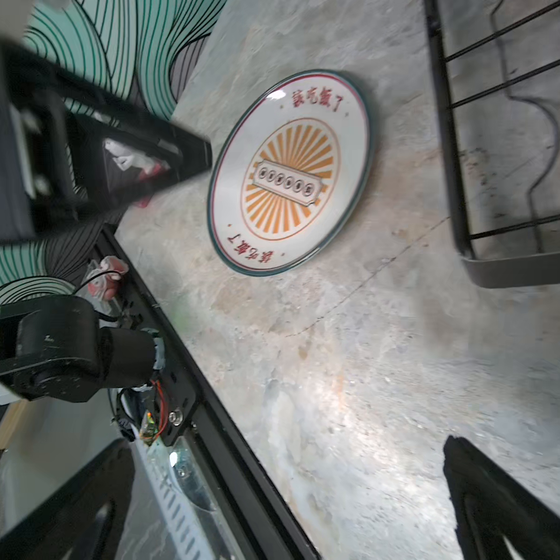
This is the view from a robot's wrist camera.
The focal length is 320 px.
If the end effector should aim straight at the cream plate at x=294, y=160, what in-plane move is needed, in centimetres?
Answer:
right by 1.2 cm, up by 4.1 cm
If the hand keeps moving straight where it points, how far until the fingertips are level with the cream plate at x=294, y=160, in centimetres?
Answer:
~27.8 cm
